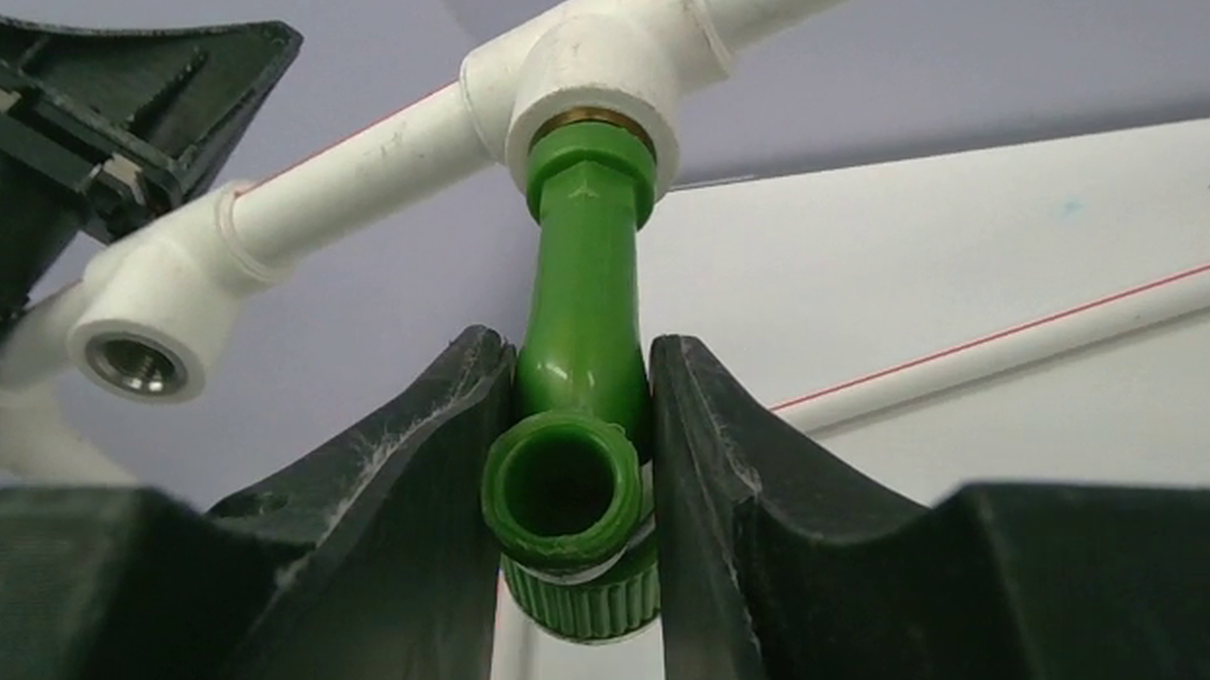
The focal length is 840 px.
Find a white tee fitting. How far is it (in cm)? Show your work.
Position in the image: (171, 280)
Opposite edges: (78, 368), (253, 259)
Size in pixels = sqrt((253 - 78)^2 + (368 - 259)^2) = 206 px
Actual size: about 5.6 cm
Distance = focal length * actual size / size in pixels = 840 * 5.6 / 206 = 22.8 cm
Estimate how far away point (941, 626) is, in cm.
4.1
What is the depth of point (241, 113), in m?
0.30
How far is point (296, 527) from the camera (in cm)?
6.6
